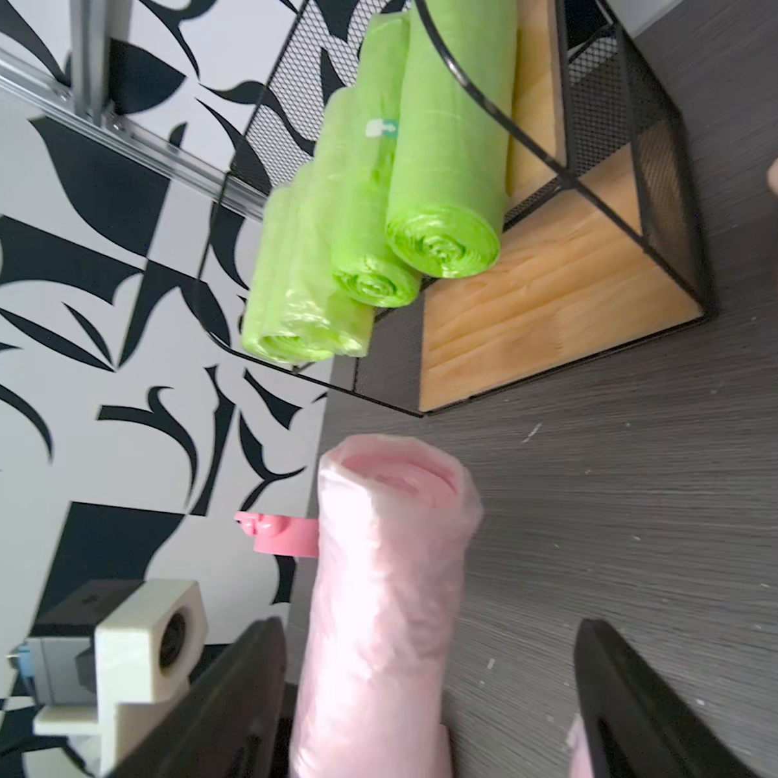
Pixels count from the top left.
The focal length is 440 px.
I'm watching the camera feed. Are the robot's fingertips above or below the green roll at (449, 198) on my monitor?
Below
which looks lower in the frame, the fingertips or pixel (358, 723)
Pixel (358, 723)
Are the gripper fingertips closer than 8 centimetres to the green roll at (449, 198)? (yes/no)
No
